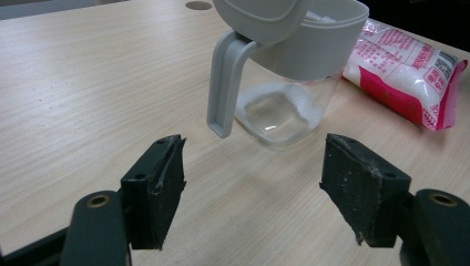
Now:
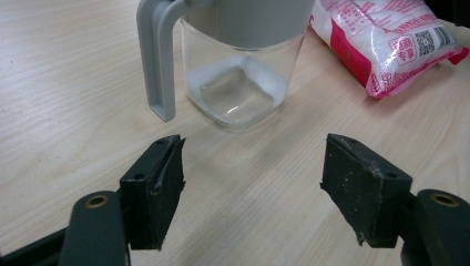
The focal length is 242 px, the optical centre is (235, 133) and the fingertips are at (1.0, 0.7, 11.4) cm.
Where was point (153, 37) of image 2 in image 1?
[223, 68]
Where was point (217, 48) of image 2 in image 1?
[269, 77]
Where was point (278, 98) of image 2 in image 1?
[314, 121]
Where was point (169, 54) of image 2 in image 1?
[237, 84]
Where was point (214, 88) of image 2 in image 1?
[256, 108]
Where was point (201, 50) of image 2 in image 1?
[252, 77]
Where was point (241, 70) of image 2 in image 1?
[281, 95]
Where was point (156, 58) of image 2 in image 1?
[225, 85]
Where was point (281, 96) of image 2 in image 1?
[316, 120]
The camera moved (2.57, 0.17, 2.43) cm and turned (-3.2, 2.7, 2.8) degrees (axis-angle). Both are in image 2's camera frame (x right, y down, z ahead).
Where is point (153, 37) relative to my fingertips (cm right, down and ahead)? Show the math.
Match in image 1: (223, 68)
Lens distortion: small
Without the rotation = (223, 68) rotated by (3.2, -2.7, -2.8) degrees = (208, 54)
Shift in x = 208 - 153 = 55 px
Pixels from centre = 208 - 235 = -27 px
Depth = (focal length × move right - pixels from centre × move ahead) / shift = (242 × 2.57 - (-27) × 2.43) / 55 = (621.94 - (-65.61)) / 55 = 687.55 / 55 = 12.5 cm
Right of the camera = (x - centre x) × depth / focal length = (153 - 235) × 12.5 / 242 = -4.2 cm
Down from the camera = (y - centre y) × depth / focal length = (37 - 133) × 12.5 / 242 = -5.0 cm
Offset = (right, down, depth) - fingertips = (-4.2, -5.0, 12.5) - (1.0, 0.7, 11.4) = (-5.2, -5.7, 1.1) cm
Is that point where the fingertips would close? no
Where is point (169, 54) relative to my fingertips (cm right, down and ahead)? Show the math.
Match in image 1: (237, 84)
Lens distortion: small
Without the rotation = (237, 84) rotated by (3.2, -2.7, -2.8) degrees = (223, 70)
Shift in x = 223 - 169 = 54 px
Pixels from centre = 223 - 235 = -12 px
Depth = (focal length × move right - pixels from centre × move ahead) / shift = (242 × 2.57 - (-12) × 2.43) / 54 = (621.94 - (-29.16)) / 54 = 651.1 / 54 = 12.1 cm
Right of the camera = (x - centre x) × depth / focal length = (169 - 235) × 12.1 / 242 = -3.3 cm
Down from the camera = (y - centre y) × depth / focal length = (54 - 133) × 12.1 / 242 = -3.9 cm
Offset = (right, down, depth) - fingertips = (-3.3, -3.9, 12.1) - (1.0, 0.7, 11.4) = (-4.3, -4.6, 0.7) cm
Is that point where the fingertips would close? no
